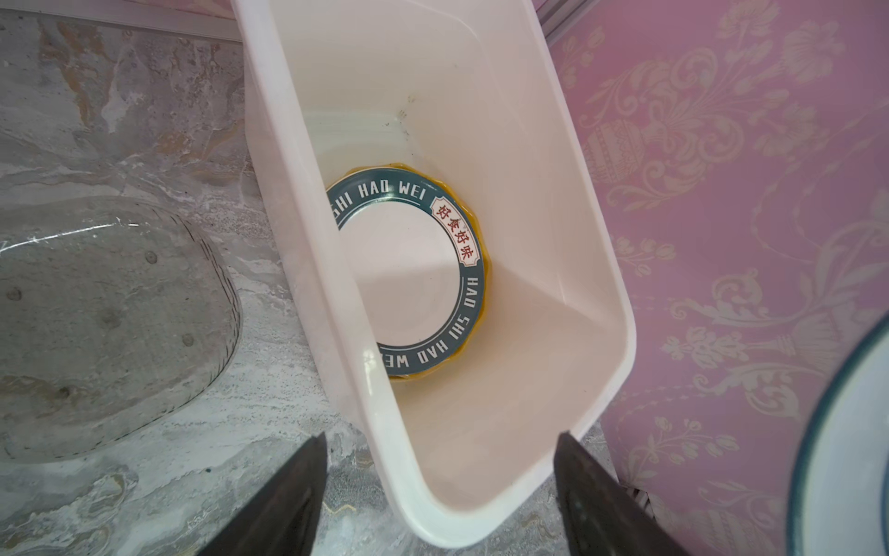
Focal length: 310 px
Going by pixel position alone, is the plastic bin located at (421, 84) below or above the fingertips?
In the picture, the plastic bin located at (421, 84) is above the fingertips.
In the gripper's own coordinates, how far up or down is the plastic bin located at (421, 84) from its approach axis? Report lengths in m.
Go 0.106m up.
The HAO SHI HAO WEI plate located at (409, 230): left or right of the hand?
That's left.
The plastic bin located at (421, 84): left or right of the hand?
That's left.
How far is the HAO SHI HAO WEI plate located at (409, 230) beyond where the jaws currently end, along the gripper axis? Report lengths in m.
Around 0.238m forward.
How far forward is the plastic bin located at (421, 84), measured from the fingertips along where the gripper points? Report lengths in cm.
Around 32.0cm forward.
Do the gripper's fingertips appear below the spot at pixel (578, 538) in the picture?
No.
